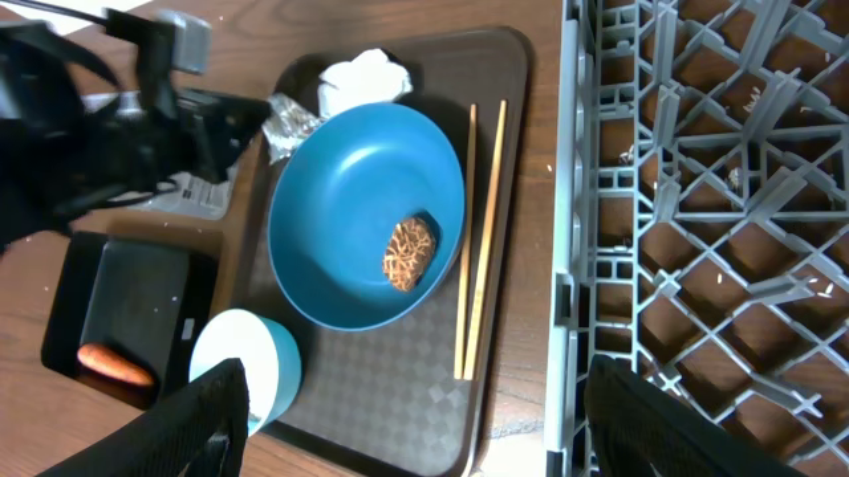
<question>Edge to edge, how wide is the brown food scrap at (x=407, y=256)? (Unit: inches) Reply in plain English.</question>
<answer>It's about 1.6 inches across.</answer>
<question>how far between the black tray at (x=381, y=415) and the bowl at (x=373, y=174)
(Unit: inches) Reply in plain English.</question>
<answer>8.9 inches or so.</answer>
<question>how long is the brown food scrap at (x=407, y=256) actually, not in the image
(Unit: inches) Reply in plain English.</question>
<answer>Best guess, 2.5 inches.</answer>
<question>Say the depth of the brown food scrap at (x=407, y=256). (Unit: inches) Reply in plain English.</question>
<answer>Maybe 14.5 inches.</answer>
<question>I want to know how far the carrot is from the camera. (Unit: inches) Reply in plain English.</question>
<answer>Roughly 21.6 inches.</answer>
